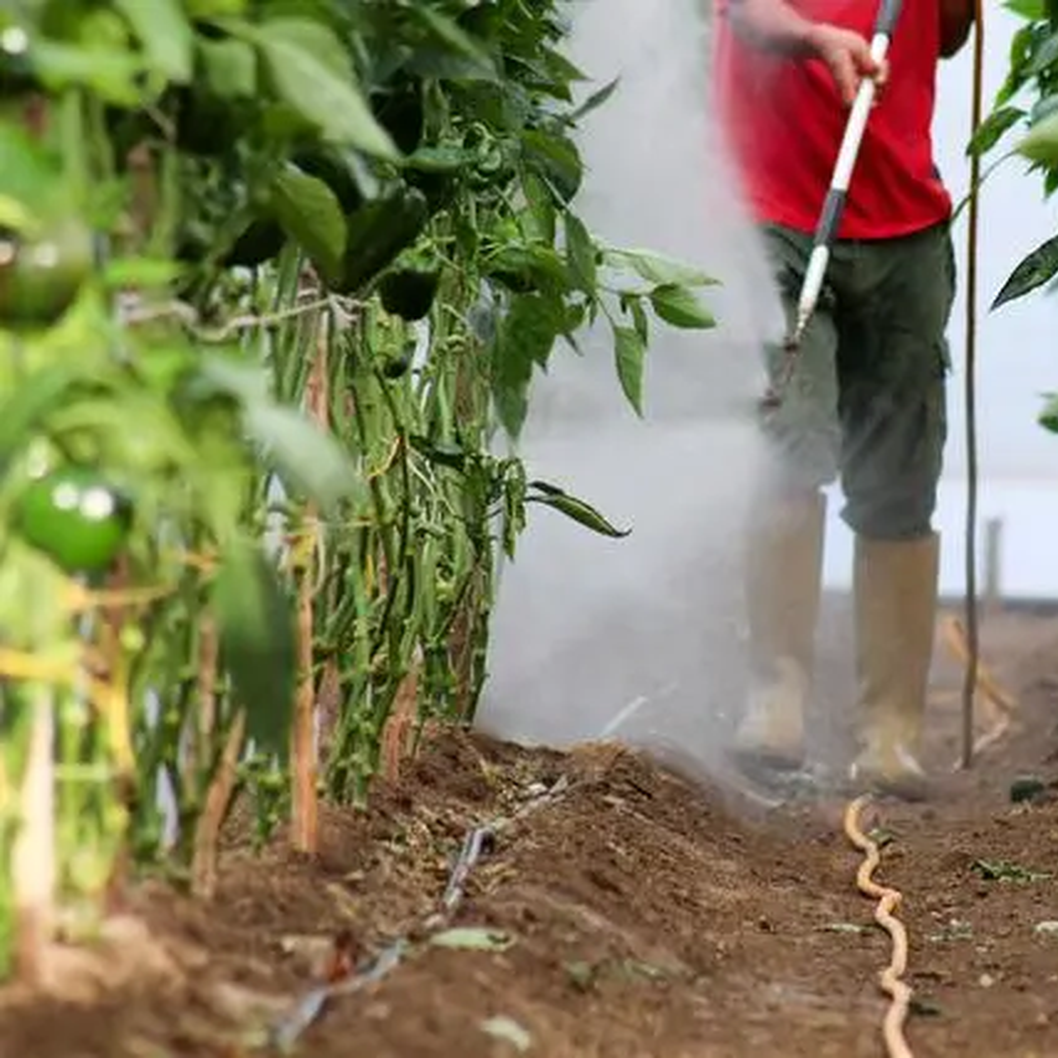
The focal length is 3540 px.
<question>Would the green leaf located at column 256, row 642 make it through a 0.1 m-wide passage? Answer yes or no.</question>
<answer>Yes.</answer>
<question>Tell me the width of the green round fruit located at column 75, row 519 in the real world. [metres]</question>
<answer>From the image, the width of the green round fruit located at column 75, row 519 is estimated at 0.08 m.</answer>
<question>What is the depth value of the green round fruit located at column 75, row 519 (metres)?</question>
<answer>The camera sees the green round fruit located at column 75, row 519 at a depth of 2.42 m.</answer>
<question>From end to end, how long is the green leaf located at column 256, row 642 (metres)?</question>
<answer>The length of the green leaf located at column 256, row 642 is about 0.16 m.</answer>
